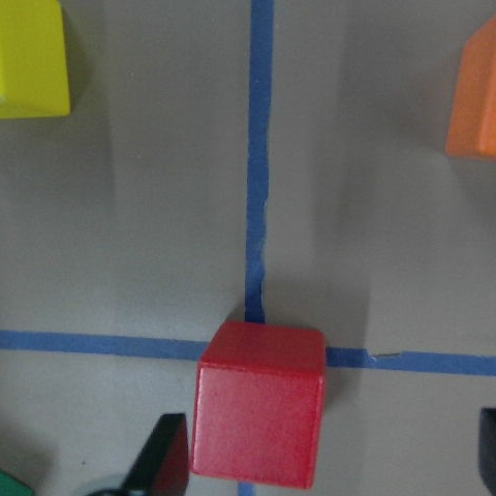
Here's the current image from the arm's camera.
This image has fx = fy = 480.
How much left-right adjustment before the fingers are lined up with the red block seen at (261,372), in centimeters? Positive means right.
-2.4
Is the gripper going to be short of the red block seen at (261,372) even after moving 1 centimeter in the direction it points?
yes
